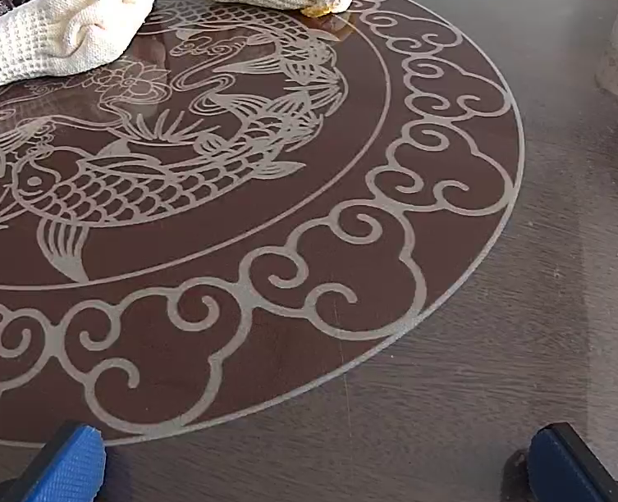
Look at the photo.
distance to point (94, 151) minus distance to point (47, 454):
3.7 in
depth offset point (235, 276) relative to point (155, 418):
1.1 in
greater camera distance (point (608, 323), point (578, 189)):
Point (578, 189)
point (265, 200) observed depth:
6.4 in
